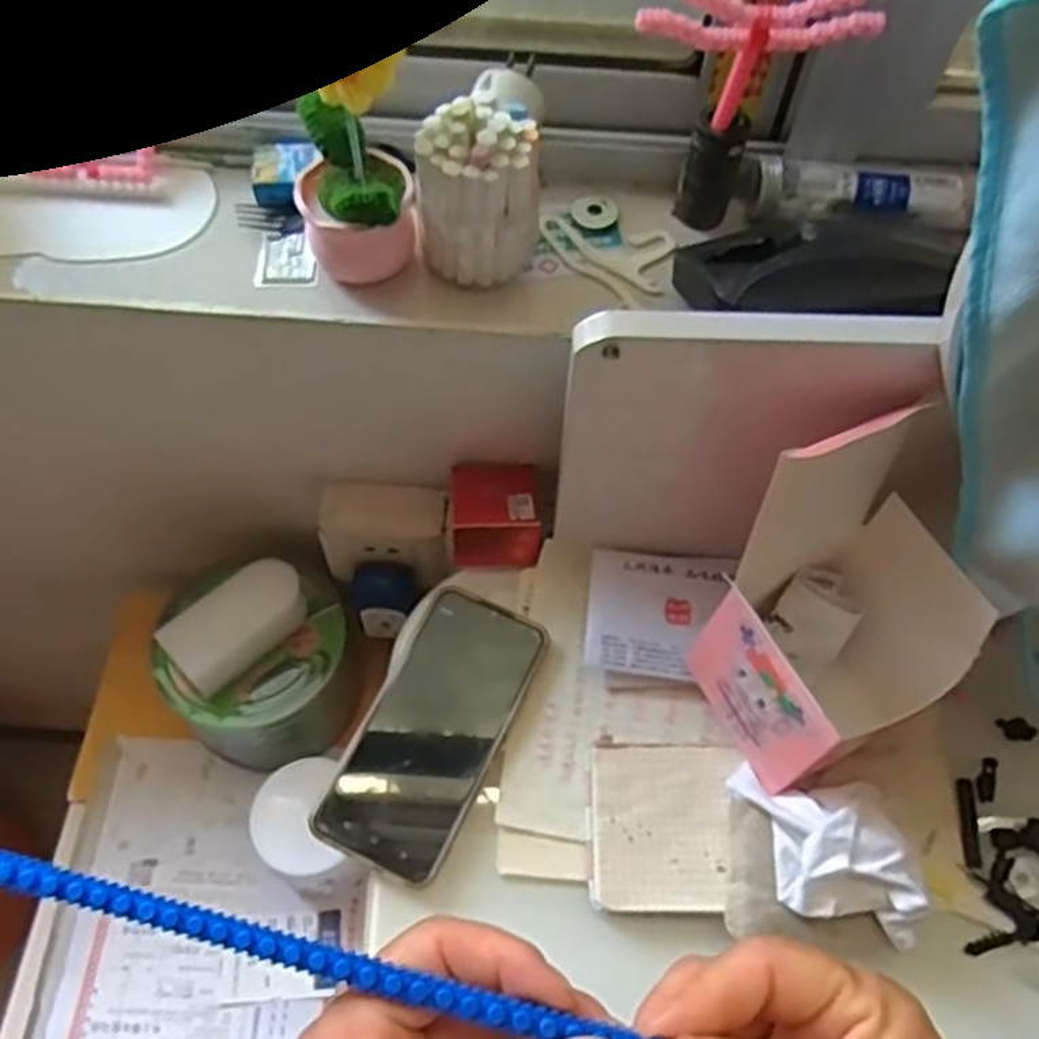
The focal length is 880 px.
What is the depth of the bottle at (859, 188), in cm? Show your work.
Endpoints: (741, 188), (973, 202)
Physical span ≈ 12.8 cm
Span in pixels = √((973 - 741)² + (202 - 188)²) = 232 px
Distance from the camera = focal length · physical span / span in pixels = 880 · 12.8 / 232 = 48.6 cm
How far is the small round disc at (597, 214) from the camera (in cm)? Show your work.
Endpoints: (569, 213), (619, 213)
Physical span ≈ 2.8 cm
Span in pixels = 619 - 569 = 50 px
Distance from the camera = focal length · physical span / span in pixels = 880 · 2.8 / 50 = 49.3 cm
